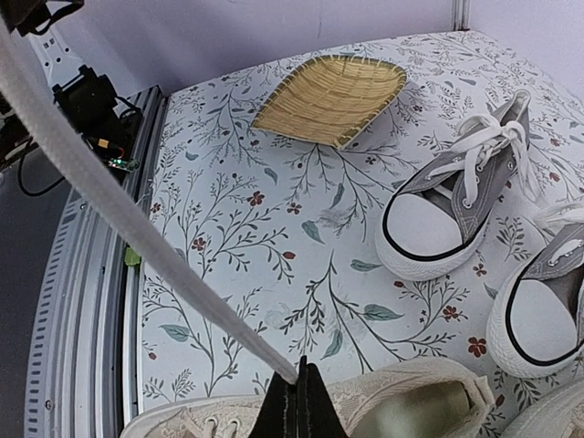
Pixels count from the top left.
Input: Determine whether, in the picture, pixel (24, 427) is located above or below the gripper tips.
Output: below
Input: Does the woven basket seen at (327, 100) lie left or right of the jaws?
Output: right
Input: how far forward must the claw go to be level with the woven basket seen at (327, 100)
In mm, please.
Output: 380
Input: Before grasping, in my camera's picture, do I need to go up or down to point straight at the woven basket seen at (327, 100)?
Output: up
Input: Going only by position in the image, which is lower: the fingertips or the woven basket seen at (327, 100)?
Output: the fingertips
